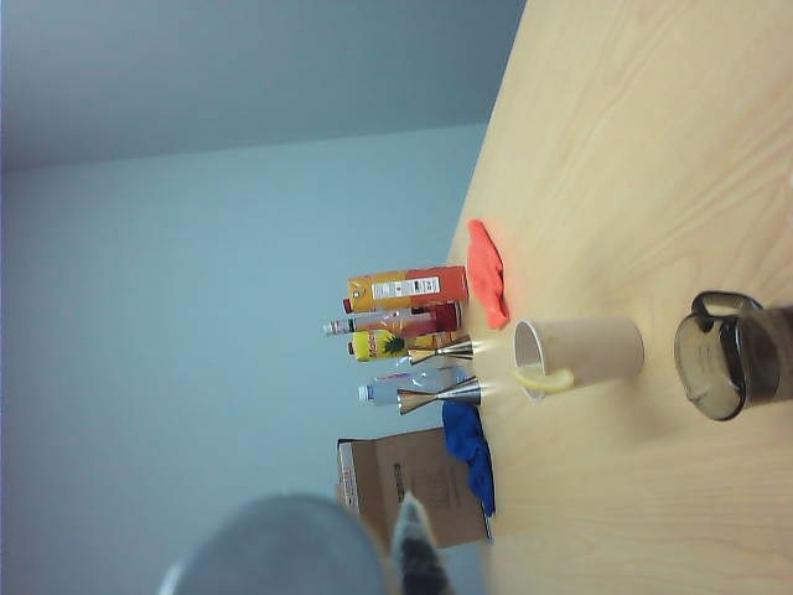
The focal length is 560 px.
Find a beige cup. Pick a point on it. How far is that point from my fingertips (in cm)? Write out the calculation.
Where the fingertips would meet: pixel (350, 515), depth ≈ 9.6 cm
Beige cup: pixel (601, 350), depth ≈ 47.5 cm
Forward = object depth - fingertip depth = 47.5 - 9.6 = 37.9 cm
Right of the fingertips ≈ 17.5 cm
Down from the fingertips ≈ 0.9 cm
Total distance = sqrt(forward^2 + right^2 + down^2) = sqrt(37.9^2 + 17.5^2 + 0.9^2) = 41.8 cm
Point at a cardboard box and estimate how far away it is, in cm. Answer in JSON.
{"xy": [389, 465], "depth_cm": 127.7}
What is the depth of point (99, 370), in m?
2.350
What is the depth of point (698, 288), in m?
0.398
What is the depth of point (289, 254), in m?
2.523
